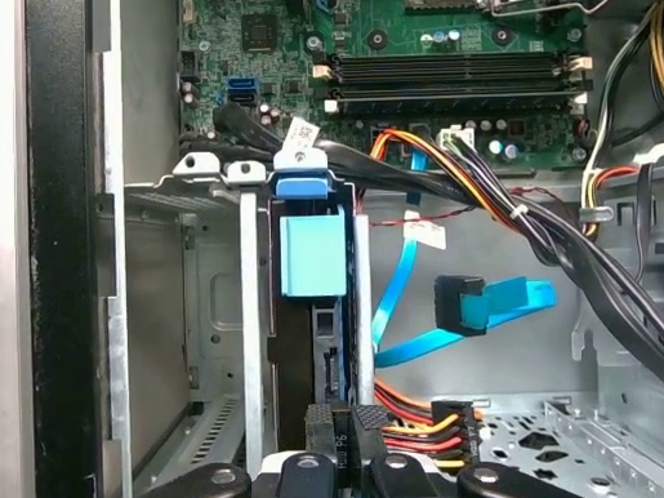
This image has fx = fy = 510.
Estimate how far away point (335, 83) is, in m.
0.299
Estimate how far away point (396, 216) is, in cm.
27.2
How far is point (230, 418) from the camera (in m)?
0.269
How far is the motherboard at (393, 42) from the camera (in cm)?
30.7
